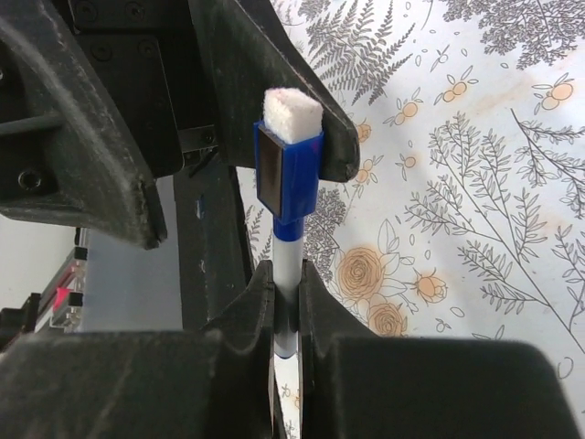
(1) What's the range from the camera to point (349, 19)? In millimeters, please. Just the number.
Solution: 344
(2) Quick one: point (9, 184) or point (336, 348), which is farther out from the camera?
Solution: point (9, 184)
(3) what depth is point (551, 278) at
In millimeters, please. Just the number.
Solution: 181
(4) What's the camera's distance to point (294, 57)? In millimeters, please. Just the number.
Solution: 98
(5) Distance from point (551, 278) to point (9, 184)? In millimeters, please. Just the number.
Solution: 232
